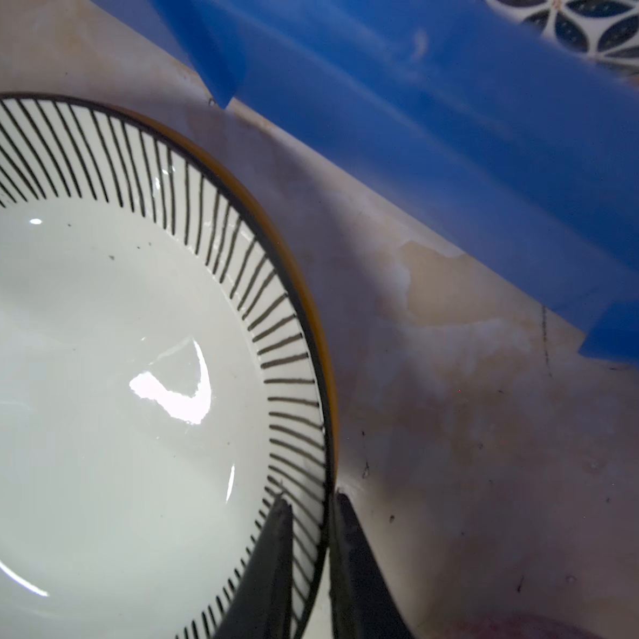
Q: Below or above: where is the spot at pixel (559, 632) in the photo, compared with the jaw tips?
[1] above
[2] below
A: 2
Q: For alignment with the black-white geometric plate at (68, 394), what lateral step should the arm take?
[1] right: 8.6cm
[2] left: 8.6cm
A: 2
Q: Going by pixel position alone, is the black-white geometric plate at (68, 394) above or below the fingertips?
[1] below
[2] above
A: 2
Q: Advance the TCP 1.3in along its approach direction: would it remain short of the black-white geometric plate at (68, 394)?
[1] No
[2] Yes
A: 2
